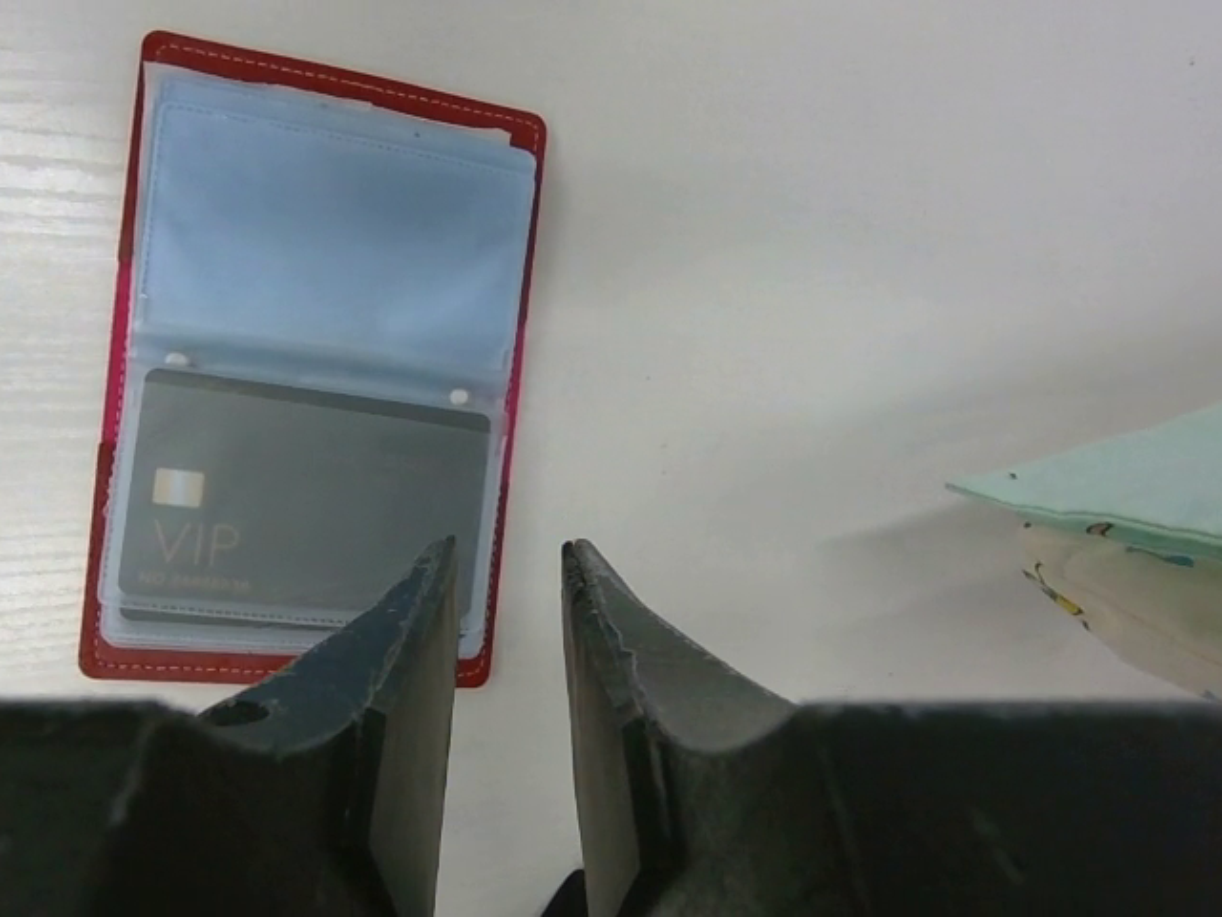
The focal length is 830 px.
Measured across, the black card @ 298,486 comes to 5.4 cm.
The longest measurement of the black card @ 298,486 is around 8.6 cm.
